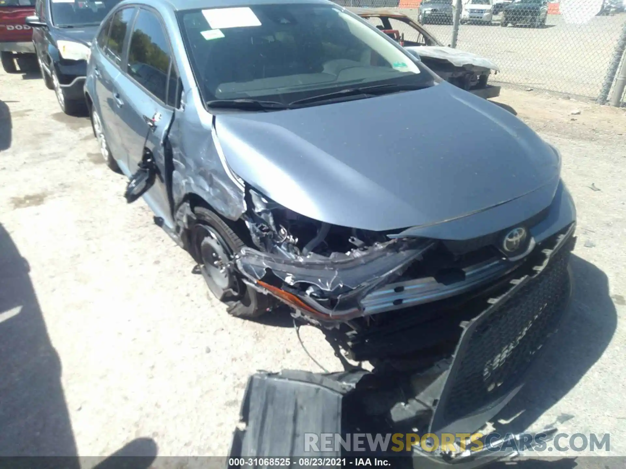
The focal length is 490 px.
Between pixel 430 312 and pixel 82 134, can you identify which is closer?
pixel 430 312

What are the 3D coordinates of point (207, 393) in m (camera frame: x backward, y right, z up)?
(-2.81, -0.60, -0.91)

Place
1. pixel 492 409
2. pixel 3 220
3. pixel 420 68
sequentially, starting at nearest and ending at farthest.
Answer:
pixel 492 409, pixel 420 68, pixel 3 220

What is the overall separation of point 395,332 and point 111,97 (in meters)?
3.33

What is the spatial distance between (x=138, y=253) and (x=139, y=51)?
1593 millimetres

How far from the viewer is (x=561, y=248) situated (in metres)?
2.56

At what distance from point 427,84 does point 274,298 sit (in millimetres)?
1871

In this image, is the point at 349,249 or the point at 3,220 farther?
the point at 3,220

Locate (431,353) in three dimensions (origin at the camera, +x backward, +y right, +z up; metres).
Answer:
(-2.47, 0.59, -0.59)

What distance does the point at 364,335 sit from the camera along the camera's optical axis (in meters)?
2.37

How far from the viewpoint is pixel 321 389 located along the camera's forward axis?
84.7 inches

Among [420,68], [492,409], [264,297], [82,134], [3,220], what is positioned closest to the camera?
[492,409]

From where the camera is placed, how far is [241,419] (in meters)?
2.07

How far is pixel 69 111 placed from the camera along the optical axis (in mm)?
7410

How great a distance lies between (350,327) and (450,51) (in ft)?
18.9

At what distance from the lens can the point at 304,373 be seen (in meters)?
2.27

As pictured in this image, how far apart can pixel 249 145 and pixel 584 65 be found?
11129mm

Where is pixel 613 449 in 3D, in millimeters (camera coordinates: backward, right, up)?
(-2467, 1499, -1072)

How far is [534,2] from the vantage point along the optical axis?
15336 mm

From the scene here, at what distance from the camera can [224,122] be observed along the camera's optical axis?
9.18 ft

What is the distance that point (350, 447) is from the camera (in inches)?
86.4

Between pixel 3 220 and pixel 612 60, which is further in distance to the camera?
pixel 612 60

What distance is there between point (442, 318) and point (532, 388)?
0.82m
